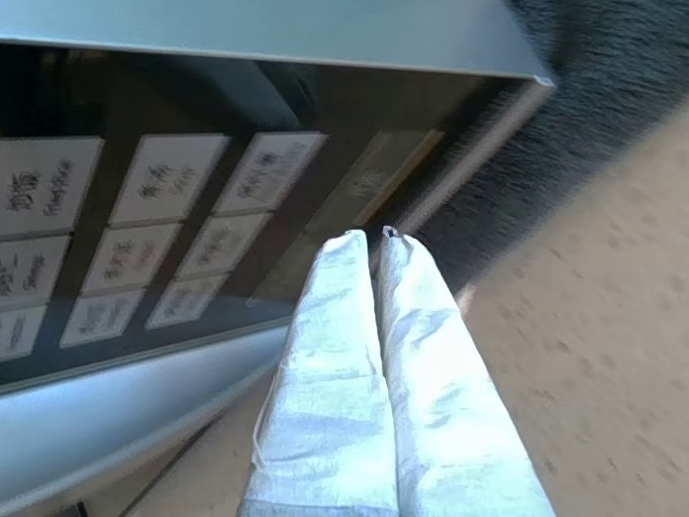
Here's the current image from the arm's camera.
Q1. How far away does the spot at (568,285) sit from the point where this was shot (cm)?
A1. 17.3 cm

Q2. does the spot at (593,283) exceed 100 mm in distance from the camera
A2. Yes

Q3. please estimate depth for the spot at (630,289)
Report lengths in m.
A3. 0.162 m

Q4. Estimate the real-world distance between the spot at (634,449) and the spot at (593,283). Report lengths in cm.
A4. 4.4 cm

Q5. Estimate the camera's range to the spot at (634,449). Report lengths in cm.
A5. 16.7 cm

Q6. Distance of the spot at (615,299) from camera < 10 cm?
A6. No

